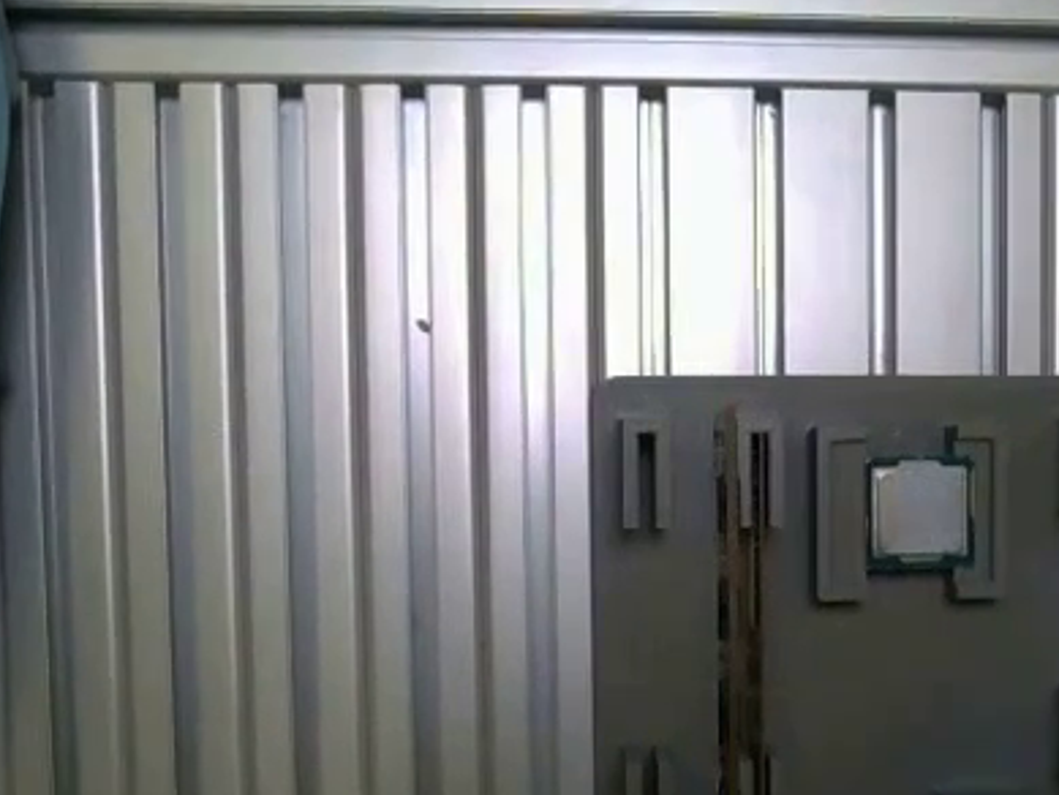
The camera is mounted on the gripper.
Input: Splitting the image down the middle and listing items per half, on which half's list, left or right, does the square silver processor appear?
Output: right
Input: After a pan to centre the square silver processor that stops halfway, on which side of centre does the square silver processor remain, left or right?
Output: right
